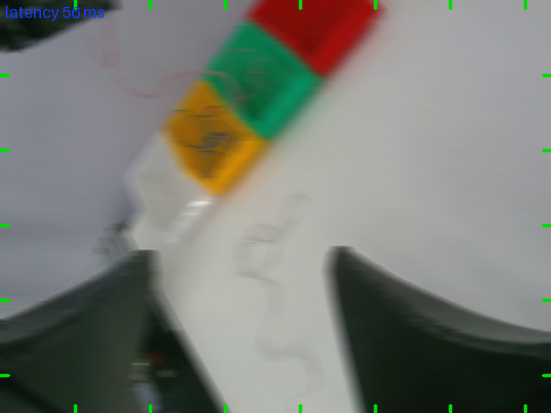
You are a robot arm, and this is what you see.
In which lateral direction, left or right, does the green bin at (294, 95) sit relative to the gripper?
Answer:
Easy: right.
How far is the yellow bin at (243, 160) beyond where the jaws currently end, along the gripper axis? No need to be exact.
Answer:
Around 35 cm to go.
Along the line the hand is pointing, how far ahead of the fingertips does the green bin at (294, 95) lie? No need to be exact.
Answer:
Around 40 cm forward.
